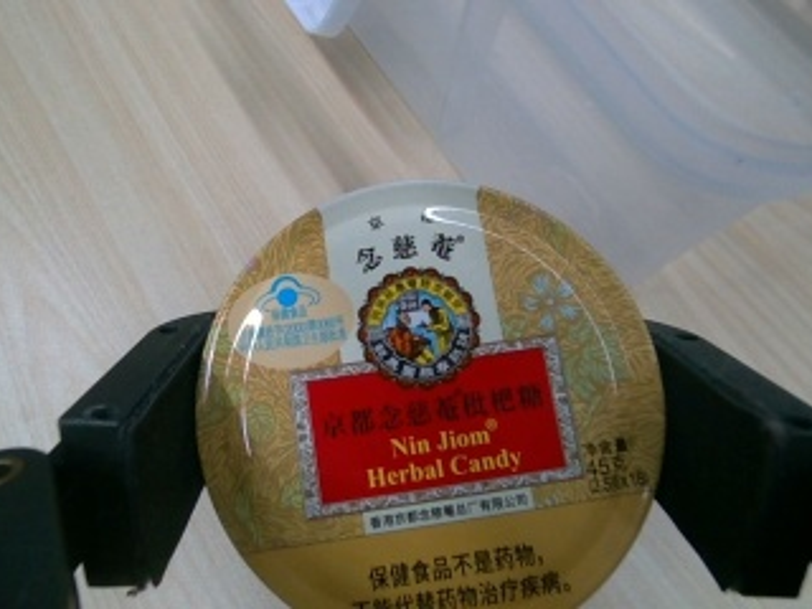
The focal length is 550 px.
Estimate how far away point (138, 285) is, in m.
0.209
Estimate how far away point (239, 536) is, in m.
0.076
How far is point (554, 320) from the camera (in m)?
0.079
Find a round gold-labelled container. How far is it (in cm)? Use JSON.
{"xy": [432, 409], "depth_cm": 7.7}
